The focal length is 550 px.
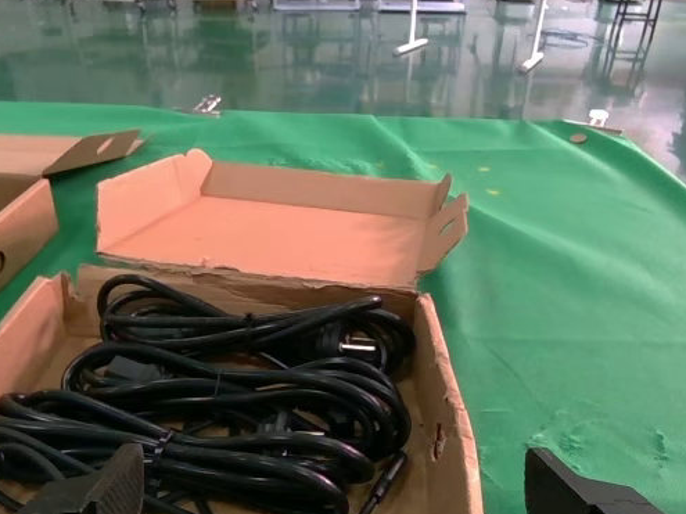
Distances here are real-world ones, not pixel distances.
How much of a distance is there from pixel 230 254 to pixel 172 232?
60 mm

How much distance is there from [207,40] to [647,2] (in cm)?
339.6

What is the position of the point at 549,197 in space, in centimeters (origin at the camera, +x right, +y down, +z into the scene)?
(19.9, -5.8, 53.1)

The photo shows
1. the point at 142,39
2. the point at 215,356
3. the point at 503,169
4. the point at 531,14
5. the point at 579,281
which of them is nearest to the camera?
the point at 215,356

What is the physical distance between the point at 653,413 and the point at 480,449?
106mm

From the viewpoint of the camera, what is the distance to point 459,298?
0.40 m

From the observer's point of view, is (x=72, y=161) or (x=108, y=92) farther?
(x=108, y=92)

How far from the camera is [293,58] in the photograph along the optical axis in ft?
11.05

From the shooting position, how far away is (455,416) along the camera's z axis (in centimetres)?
25.0

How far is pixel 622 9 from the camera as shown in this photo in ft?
13.46

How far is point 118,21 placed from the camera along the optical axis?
169.73 inches

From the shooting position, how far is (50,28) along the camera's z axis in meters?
4.17

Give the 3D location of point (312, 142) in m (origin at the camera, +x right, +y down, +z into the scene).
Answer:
(-0.036, -0.136, 0.638)

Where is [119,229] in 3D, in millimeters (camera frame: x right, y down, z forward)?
(-170, -21, 405)

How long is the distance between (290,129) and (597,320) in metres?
0.43

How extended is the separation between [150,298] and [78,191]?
0.24 m

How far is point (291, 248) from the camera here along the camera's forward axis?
1.453 feet

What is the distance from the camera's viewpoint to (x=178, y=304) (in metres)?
0.35

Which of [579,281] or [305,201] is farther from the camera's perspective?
[305,201]

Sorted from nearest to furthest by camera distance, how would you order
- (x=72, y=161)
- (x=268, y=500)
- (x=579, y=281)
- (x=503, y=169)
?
(x=268, y=500)
(x=579, y=281)
(x=72, y=161)
(x=503, y=169)

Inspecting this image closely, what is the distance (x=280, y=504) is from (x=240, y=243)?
239 mm

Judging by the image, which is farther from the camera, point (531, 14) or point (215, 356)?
point (531, 14)

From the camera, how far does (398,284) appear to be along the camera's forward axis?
39.7cm
